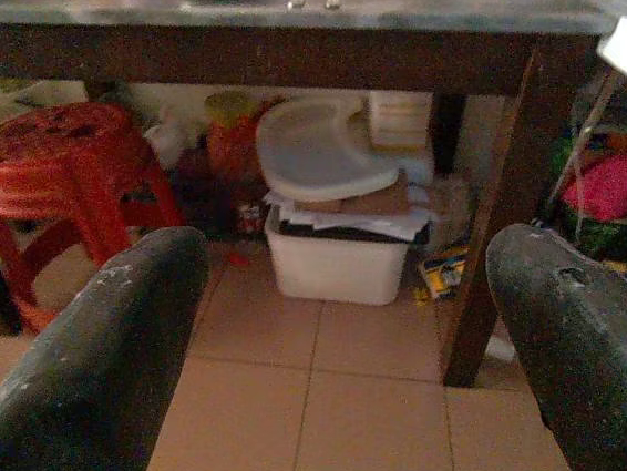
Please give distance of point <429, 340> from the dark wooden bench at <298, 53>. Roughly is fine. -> 69 cm
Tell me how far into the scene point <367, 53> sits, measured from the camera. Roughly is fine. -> 50 cm
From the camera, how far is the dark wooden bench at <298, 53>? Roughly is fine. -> 51 cm
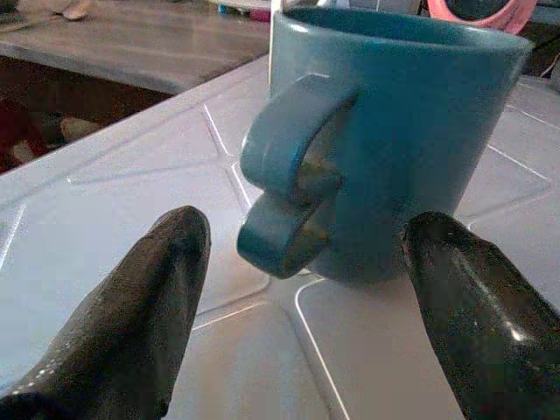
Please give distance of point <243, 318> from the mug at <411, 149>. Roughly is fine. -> 8 cm
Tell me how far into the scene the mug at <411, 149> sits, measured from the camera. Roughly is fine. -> 9 cm
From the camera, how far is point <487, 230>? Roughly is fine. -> 19 cm
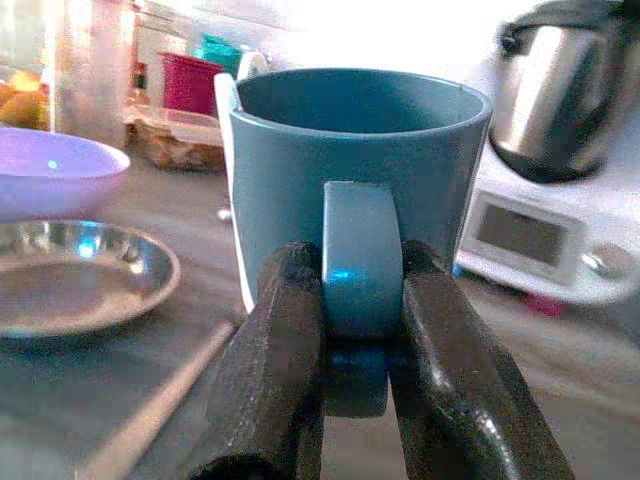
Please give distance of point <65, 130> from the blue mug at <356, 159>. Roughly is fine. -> 51 cm
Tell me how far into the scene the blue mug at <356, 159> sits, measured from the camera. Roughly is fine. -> 9 cm
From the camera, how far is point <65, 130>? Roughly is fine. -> 48 cm
